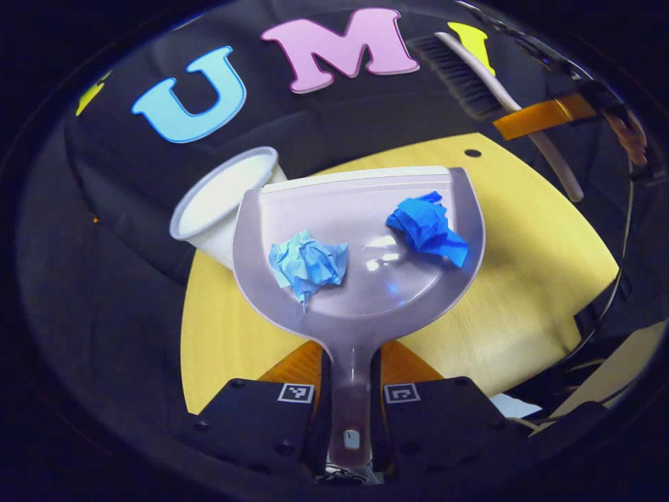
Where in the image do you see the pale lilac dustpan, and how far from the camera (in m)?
(360, 279), 0.150 m

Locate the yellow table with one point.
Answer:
(530, 279)

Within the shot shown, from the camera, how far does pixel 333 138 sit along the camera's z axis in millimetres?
456

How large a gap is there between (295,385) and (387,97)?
547 millimetres

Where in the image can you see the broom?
(468, 77)

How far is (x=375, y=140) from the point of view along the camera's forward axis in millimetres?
469

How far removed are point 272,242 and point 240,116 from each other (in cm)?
42.1

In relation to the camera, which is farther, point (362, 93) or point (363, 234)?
point (362, 93)

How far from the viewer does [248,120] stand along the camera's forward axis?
38.1 cm

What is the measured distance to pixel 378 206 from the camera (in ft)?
0.49

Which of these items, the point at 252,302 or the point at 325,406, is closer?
the point at 325,406

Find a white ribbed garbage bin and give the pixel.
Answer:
(218, 209)

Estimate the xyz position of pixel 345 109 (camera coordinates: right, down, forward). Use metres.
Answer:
(0.019, -0.353, 0.389)

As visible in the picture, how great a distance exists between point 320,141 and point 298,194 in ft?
1.28

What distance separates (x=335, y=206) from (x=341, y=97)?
39.4 centimetres

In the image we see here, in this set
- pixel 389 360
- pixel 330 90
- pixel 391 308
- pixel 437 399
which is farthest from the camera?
pixel 330 90

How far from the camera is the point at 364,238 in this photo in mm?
154

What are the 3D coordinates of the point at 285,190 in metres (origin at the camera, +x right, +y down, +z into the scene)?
(-0.038, -0.052, 0.160)

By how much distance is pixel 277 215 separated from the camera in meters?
0.16

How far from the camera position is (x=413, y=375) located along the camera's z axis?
0.269 ft

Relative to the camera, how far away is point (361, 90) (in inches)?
13.67
